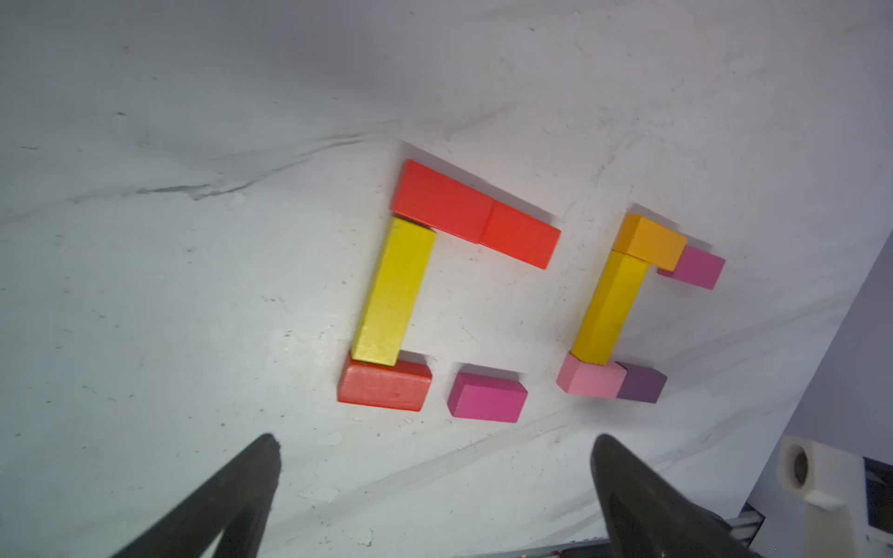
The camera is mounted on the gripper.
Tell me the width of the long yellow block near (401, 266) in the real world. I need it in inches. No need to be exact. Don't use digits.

One inch

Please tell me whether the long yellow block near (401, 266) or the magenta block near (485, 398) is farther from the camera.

The magenta block

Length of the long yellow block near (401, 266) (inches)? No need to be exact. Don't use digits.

Three inches

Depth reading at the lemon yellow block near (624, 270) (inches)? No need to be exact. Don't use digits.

Ten inches

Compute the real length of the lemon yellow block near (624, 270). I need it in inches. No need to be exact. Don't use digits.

Four inches

